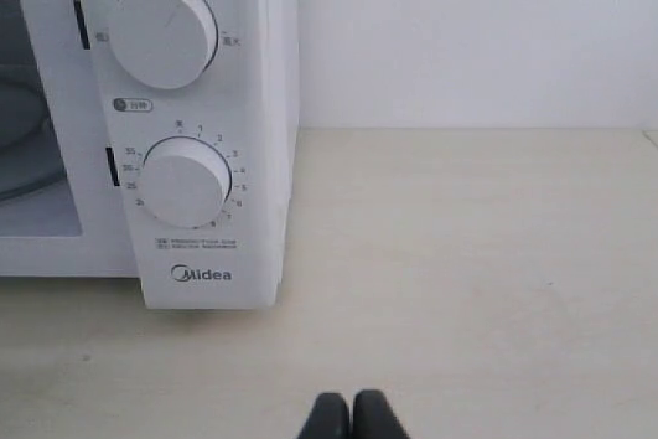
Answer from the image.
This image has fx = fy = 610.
knobs pixel	[186, 182]
